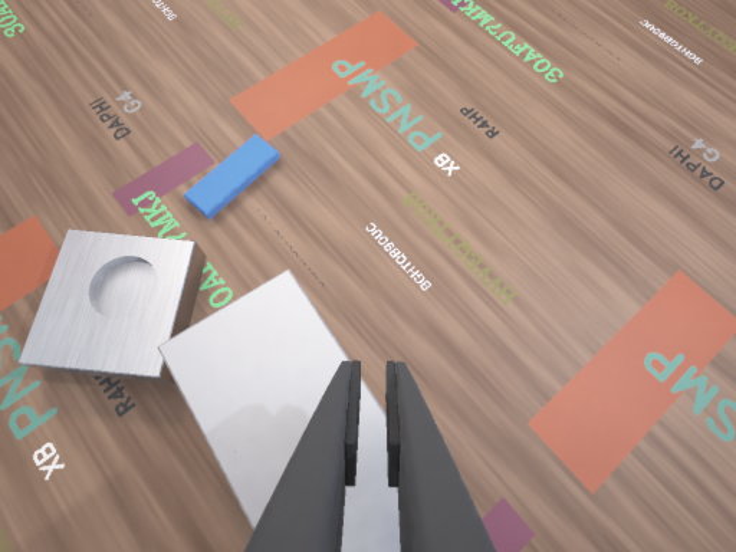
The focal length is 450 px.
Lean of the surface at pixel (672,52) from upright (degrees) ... 90
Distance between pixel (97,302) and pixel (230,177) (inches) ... 3.4
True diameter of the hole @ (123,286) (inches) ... 1.2
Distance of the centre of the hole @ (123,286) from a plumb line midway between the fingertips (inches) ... 4.6
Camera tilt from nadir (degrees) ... 21
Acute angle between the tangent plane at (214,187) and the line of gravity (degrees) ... 90
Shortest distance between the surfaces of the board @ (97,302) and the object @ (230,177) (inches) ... 0.8
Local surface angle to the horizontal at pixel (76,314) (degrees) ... 0
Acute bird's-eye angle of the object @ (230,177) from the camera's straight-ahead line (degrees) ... 37
